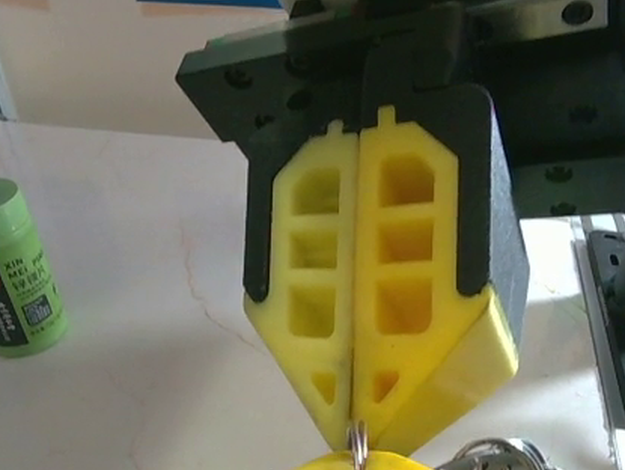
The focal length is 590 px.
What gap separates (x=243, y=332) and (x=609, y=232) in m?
0.316

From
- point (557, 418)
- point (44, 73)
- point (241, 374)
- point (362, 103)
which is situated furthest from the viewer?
point (44, 73)

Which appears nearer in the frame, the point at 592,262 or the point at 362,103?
the point at 362,103

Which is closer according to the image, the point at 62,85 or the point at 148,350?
the point at 148,350

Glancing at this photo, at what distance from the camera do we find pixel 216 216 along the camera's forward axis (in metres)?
0.540

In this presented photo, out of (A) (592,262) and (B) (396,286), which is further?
(A) (592,262)

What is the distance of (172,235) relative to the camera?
1.690 feet

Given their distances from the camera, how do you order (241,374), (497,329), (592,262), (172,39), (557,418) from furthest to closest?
(172,39), (592,262), (241,374), (557,418), (497,329)

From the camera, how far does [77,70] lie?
78.2 centimetres

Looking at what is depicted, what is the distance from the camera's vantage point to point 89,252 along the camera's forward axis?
19.55 inches

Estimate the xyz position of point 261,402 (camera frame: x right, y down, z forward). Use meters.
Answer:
(-0.031, 0.101, 0.354)

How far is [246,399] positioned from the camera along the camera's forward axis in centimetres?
35.7

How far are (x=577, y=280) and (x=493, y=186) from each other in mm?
383

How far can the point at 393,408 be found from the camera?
10.1cm

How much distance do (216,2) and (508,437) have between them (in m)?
0.573

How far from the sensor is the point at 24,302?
1.234ft

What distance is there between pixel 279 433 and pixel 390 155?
25.8cm

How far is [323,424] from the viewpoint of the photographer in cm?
10.7

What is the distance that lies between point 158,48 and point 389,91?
68.3cm

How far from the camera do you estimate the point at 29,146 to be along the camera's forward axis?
678mm

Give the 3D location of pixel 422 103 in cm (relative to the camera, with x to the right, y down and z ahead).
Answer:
(2.1, -2.5, 11.2)

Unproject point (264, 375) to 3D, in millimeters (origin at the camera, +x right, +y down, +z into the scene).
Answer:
(-30, 89, 372)

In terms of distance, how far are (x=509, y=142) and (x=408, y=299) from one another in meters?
0.059
